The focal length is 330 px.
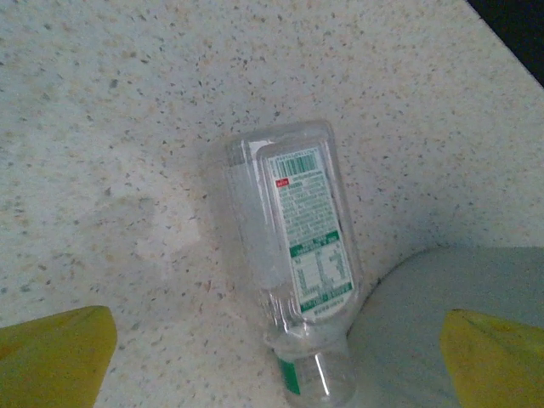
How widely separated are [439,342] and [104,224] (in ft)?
0.595

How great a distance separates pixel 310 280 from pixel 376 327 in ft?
0.290

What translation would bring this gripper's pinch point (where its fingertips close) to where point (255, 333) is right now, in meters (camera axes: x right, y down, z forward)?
(-0.011, 0.044, 0.105)

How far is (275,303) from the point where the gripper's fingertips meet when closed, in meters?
0.055

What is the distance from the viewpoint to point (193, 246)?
0.609 ft

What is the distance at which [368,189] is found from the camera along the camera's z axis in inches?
9.43

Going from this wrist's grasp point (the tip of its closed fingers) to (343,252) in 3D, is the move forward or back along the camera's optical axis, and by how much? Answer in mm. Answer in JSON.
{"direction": "forward", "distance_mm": 63}

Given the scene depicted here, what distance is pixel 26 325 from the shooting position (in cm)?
7.7

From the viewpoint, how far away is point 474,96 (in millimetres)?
296

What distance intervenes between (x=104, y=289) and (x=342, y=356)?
13.0 cm

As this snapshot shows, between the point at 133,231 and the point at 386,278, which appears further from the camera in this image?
the point at 386,278

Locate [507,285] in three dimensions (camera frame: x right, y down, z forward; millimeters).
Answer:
(118, 41, 164)

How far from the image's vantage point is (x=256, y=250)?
149 millimetres

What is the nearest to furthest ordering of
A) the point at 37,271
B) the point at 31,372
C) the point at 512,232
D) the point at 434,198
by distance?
the point at 31,372 → the point at 37,271 → the point at 434,198 → the point at 512,232

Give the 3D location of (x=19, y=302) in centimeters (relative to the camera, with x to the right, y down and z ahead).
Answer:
(-11.6, 4.6, 15.1)

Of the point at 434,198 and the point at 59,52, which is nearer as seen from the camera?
the point at 59,52

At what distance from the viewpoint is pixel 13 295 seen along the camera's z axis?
150 mm

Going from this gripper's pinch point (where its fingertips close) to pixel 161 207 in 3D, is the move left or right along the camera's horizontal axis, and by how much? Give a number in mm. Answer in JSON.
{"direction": "left", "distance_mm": 61}

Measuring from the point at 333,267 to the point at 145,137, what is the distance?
119mm

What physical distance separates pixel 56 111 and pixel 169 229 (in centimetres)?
8.0

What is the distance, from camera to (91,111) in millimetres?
168

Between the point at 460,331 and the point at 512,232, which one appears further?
the point at 512,232

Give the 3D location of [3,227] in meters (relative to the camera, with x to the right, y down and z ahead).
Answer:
(-0.123, 0.011, 0.150)

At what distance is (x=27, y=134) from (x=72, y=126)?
2.0 cm

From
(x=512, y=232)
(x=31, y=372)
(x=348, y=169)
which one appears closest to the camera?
(x=31, y=372)

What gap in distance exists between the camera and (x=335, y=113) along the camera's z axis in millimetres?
231

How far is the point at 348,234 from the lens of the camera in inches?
6.23
